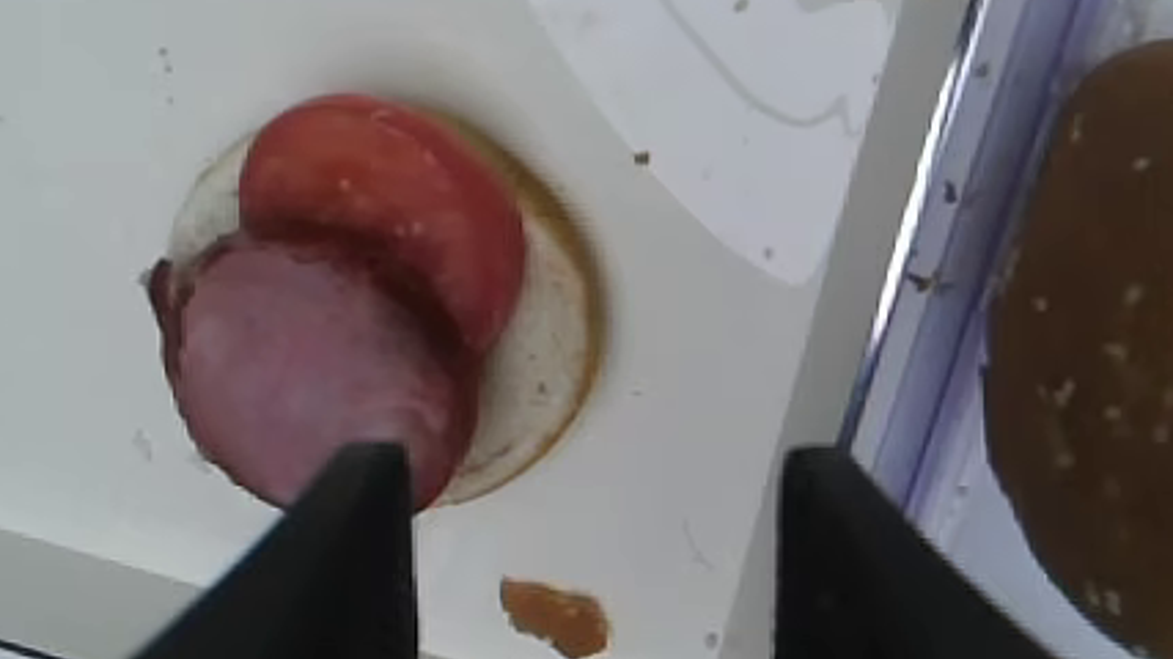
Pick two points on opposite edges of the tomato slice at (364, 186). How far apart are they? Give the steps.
True size ≈ 5.4 cm
Edges: (261, 132), (524, 270)
Apparent size = √((524 − 261)² + (270 − 132)²) = 297 px
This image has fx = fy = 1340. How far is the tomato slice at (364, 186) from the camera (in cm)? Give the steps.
Depth = focal length × true size / apparent size = 1340 × 5.4 / 297 = 24.4 cm
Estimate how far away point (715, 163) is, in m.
0.252
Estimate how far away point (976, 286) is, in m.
0.254
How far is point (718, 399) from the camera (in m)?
0.269
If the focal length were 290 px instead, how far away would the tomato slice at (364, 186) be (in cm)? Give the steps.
Depth = focal length × true size / apparent size = 290 × 5.4 / 297 = 5.3 cm
